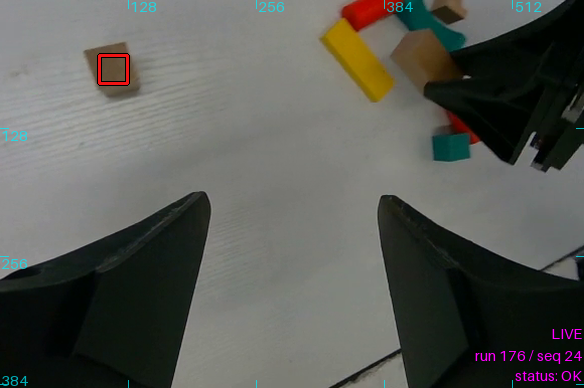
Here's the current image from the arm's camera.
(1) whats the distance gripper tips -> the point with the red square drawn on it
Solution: 15.8 cm
